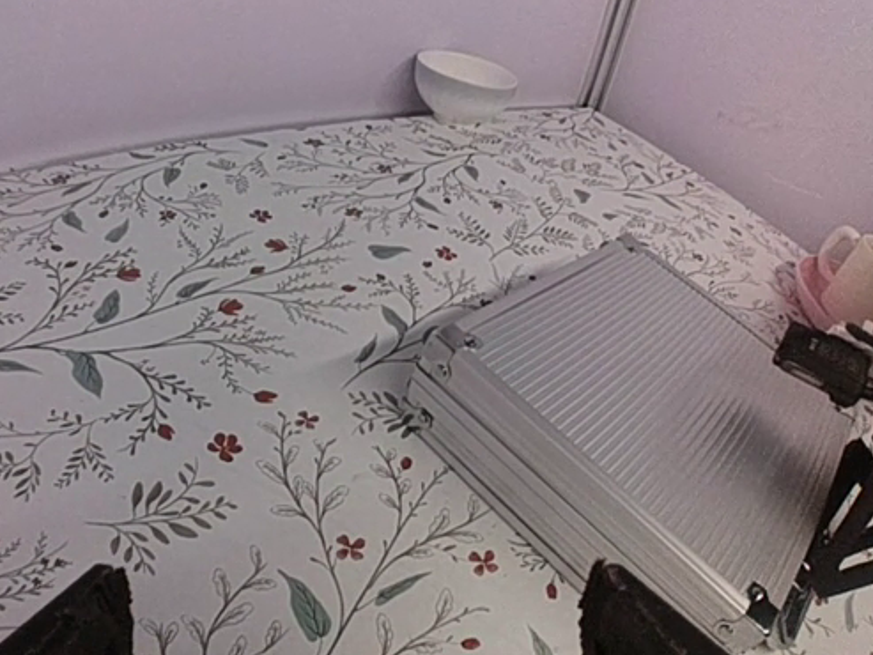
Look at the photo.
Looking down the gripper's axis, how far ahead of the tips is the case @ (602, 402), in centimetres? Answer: About 15.3 cm
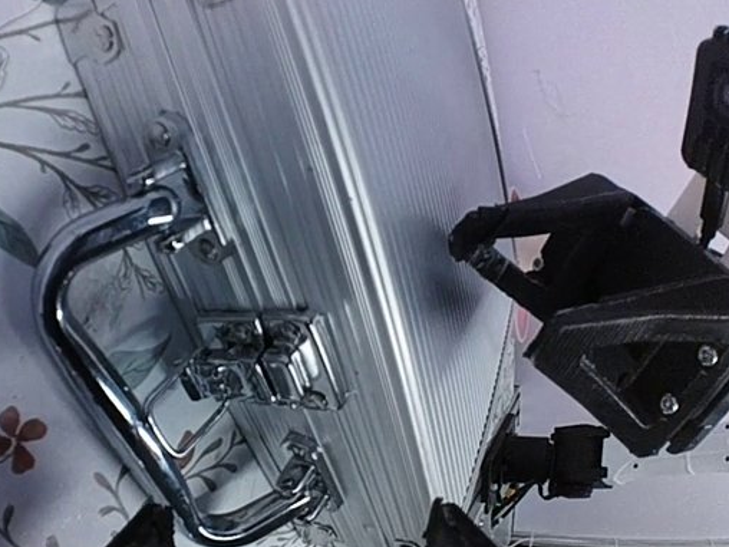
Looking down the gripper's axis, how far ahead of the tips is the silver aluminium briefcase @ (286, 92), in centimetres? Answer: About 3.0 cm
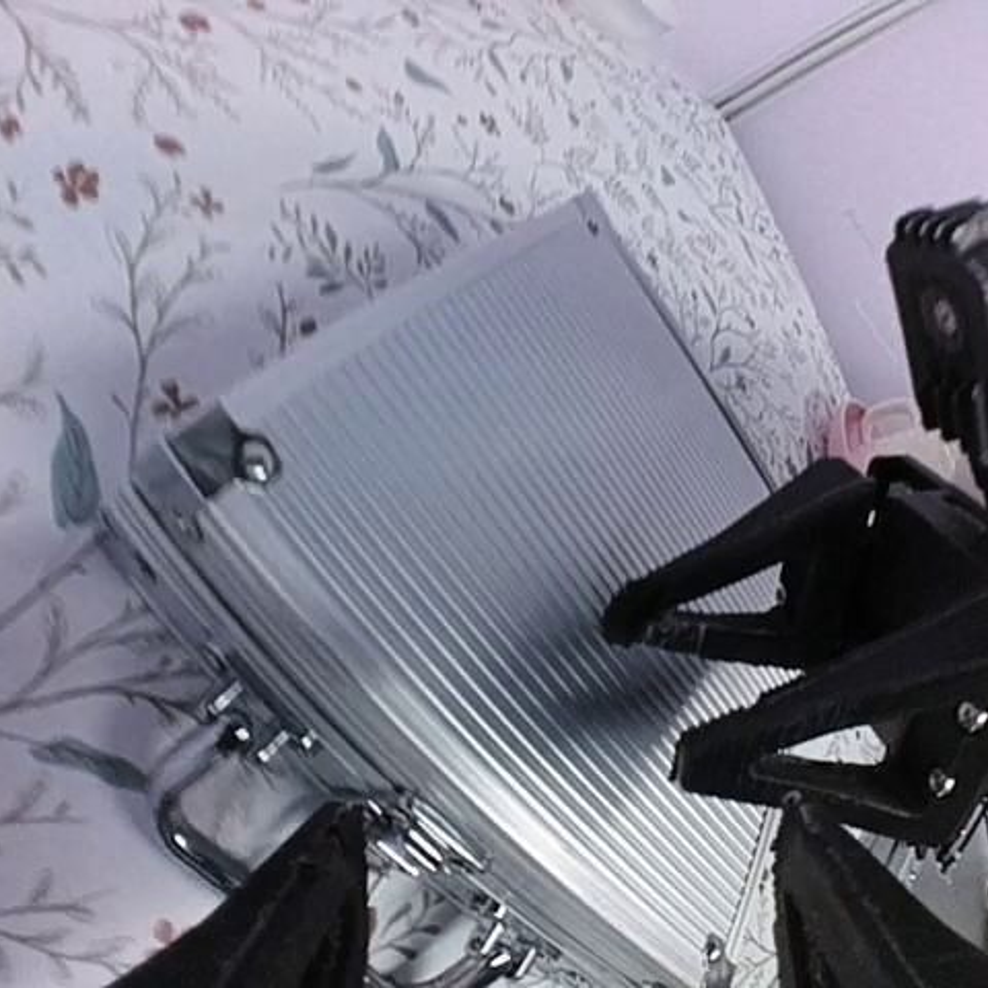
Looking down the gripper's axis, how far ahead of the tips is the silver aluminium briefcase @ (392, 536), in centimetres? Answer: About 5.9 cm
